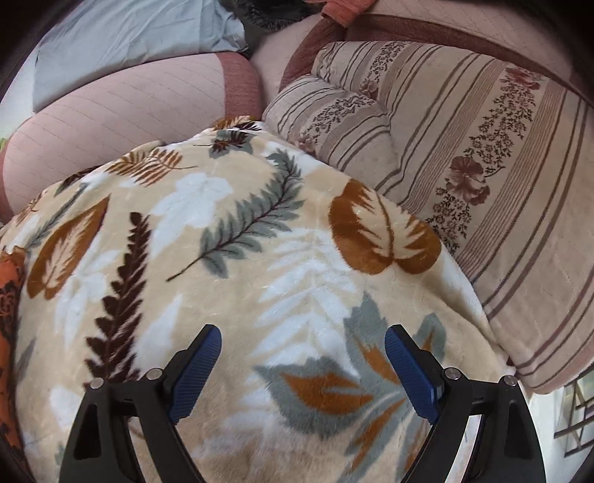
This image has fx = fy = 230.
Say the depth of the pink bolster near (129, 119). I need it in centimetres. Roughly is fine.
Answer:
The pink bolster near (129, 119) sits about 31 centimetres away.
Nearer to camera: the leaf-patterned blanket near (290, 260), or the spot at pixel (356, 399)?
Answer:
The spot at pixel (356, 399) is closer to the camera.
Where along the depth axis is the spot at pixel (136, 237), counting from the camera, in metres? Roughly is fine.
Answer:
Roughly 0.20 metres from the viewpoint.
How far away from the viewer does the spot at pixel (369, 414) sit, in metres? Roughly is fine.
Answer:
Approximately 0.12 metres.
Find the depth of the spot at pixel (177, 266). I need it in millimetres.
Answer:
Close to 187 millimetres.
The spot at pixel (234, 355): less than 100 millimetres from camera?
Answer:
No.
